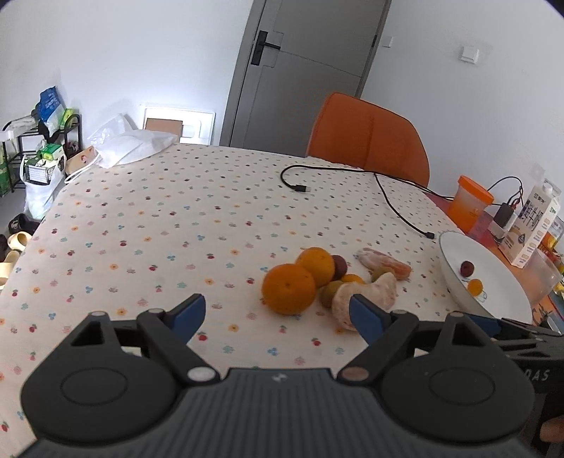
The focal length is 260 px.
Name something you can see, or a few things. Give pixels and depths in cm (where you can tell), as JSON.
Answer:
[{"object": "milk carton", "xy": [532, 224]}, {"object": "clear glass", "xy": [544, 278]}, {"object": "small dark red fruit", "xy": [340, 263], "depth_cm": 25.4}, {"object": "orange chair", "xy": [369, 137], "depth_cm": 79.2}, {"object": "black cable", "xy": [351, 169]}, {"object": "orange cup", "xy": [471, 205], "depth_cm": 47.3}]

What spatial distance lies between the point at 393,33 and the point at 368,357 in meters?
1.93

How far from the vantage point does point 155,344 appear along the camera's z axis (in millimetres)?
71

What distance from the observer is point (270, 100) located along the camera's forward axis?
153.7 centimetres

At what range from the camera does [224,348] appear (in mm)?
174

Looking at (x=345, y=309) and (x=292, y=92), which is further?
(x=292, y=92)

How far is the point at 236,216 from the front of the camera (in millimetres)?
307

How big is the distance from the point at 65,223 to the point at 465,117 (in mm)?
1345

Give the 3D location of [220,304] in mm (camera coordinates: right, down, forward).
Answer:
(-47, 56, 205)

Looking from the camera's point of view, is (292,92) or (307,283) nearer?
(307,283)

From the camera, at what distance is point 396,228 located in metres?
0.40

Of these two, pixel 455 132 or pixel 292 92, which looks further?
pixel 292 92

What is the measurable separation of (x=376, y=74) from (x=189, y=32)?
123.5cm

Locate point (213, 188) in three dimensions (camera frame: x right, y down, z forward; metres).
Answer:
(-0.089, -0.064, 0.349)

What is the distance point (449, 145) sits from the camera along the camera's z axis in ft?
3.18

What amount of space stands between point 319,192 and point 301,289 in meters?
0.26

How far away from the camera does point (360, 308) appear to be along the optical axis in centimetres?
12.5

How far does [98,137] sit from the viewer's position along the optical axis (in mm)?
1184
